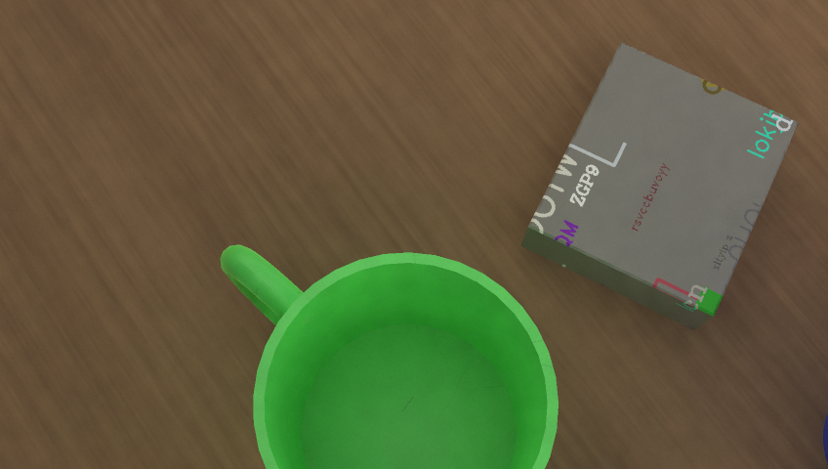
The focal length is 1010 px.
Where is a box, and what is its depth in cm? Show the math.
Position in the image: (660, 187)
Edge pixels: (612, 290), (706, 81)
Span in pixels = √((706 - 612)² + (290 - 81)²) = 229 px
Actual span ≈ 8.4 cm
Depth = focal length × actual span / span in pixels = 1010 × 8.4 / 229 = 37.0 cm
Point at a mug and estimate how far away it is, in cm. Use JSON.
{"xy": [397, 367], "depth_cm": 36.5}
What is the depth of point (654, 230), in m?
0.355
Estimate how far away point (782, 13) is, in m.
0.408
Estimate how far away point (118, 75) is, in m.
0.402
